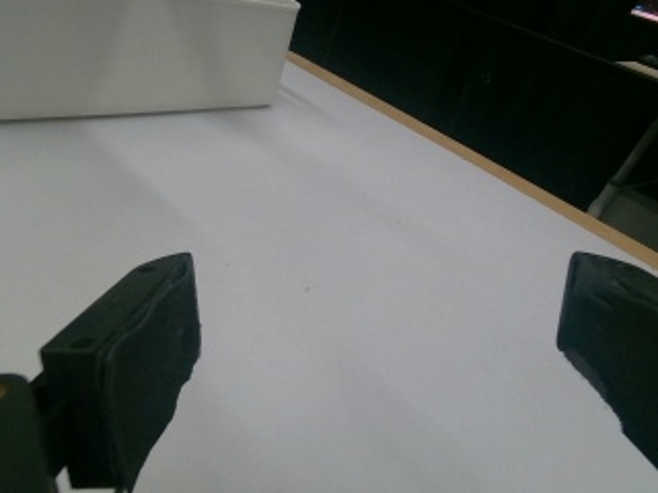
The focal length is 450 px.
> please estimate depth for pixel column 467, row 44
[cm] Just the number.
145
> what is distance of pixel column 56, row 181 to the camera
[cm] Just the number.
27
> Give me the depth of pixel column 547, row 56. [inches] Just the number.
41
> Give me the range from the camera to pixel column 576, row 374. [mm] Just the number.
243
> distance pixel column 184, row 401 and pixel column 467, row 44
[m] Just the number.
1.55
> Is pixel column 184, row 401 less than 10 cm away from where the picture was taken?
No
